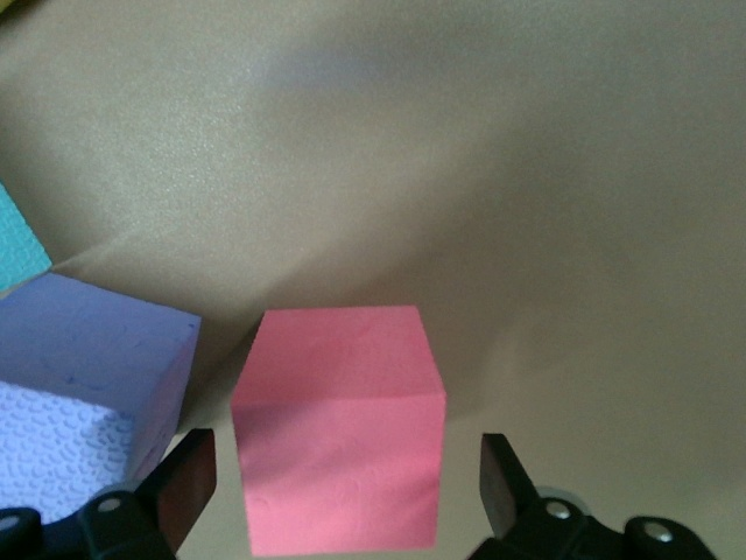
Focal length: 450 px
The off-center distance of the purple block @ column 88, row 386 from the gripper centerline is 7.0 centimetres left.
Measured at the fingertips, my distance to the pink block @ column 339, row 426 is 4.5 centimetres.
